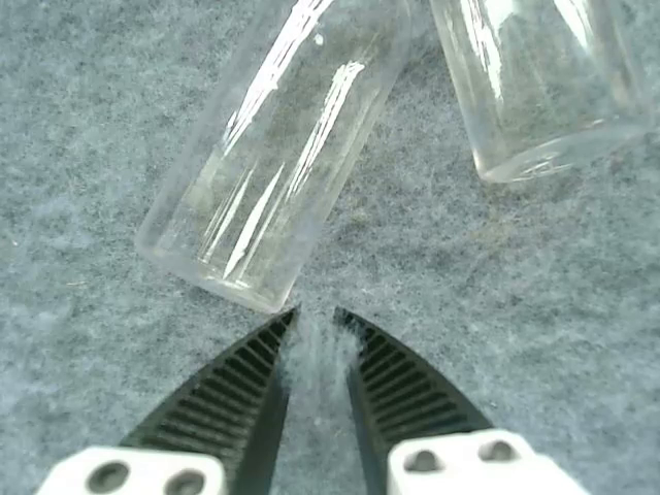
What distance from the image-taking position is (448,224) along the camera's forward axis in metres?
0.141

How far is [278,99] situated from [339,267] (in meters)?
0.059

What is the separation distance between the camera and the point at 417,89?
14.8cm

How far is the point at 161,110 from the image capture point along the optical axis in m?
0.156

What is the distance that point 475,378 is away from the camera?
0.441 feet

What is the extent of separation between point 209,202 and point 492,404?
0.105 metres

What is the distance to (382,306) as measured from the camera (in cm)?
14.0

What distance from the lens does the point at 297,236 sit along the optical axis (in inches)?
5.73

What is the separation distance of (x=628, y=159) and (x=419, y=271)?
0.070 meters

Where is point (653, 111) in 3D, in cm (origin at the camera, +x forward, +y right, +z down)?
(13.9, 9.7, -4.0)

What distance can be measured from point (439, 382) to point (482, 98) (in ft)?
0.299

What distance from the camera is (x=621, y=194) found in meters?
0.137

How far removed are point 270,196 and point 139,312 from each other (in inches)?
2.19

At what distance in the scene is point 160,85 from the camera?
15.7cm

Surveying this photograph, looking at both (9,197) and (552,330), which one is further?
(9,197)

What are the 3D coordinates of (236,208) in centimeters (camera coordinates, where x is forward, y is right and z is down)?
(14.9, -3.0, -1.2)

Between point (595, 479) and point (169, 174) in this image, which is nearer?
point (595, 479)

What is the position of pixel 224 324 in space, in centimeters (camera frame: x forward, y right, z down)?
(14.4, -3.3, 2.4)

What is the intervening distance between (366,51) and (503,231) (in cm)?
7.2

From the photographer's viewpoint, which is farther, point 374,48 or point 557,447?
point 374,48

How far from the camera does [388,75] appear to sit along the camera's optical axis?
149 mm
